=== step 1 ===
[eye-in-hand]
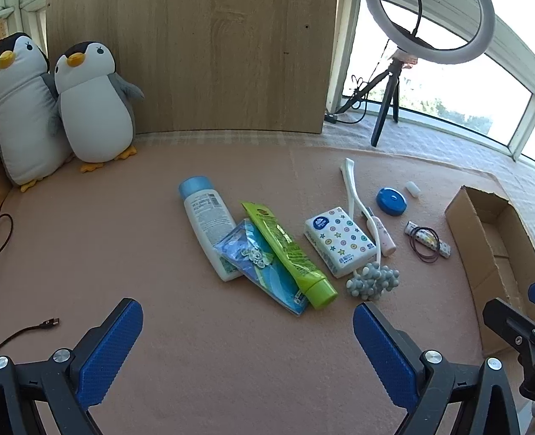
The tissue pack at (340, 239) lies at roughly 10.8 in from the camera.
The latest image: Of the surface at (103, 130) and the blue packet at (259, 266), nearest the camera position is the blue packet at (259, 266).
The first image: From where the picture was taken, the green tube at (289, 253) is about 10.2 in away.
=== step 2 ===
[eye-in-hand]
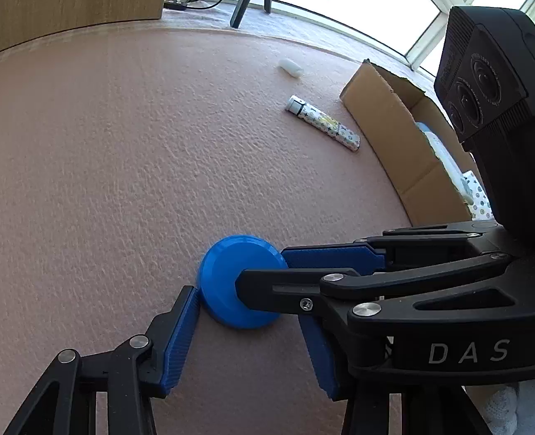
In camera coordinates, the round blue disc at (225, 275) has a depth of 4.7 in.
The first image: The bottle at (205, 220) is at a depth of 11.0 in.
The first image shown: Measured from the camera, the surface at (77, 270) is 9.5 in away.
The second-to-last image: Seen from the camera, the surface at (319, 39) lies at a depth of 14.3 in.
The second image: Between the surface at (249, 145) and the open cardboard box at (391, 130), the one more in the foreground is the surface at (249, 145).
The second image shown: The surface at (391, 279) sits 2.6 in from the camera.
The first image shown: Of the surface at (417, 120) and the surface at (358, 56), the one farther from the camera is the surface at (417, 120).
